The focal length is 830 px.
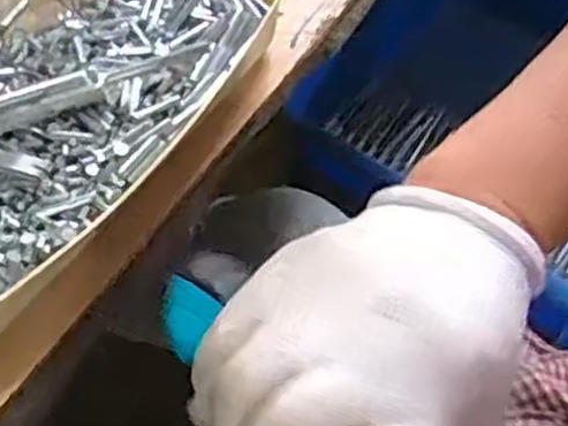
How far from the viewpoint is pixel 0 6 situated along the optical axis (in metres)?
0.504

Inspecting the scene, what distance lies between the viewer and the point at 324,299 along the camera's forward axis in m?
0.252

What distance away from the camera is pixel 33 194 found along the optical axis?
381 mm

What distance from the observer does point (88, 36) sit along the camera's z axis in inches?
18.50

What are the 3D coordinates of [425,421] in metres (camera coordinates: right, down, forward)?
(0.038, 0.058, 0.237)

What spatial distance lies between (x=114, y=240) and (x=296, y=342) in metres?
0.198

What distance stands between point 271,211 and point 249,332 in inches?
14.38

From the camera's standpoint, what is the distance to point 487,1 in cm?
96.6

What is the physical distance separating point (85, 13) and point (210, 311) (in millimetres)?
255

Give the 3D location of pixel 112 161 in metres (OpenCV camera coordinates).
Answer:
(-0.083, -0.025, 0.396)

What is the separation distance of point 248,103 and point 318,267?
0.239m

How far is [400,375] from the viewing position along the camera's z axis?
0.241 m

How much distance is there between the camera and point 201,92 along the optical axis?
0.436 metres

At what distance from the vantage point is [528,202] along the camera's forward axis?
1.021ft

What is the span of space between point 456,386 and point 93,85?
24.7 centimetres

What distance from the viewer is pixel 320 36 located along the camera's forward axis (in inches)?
19.79

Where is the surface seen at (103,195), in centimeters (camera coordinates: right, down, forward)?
(-8.5, -0.8, 38.5)

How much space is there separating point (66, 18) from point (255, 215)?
0.686ft
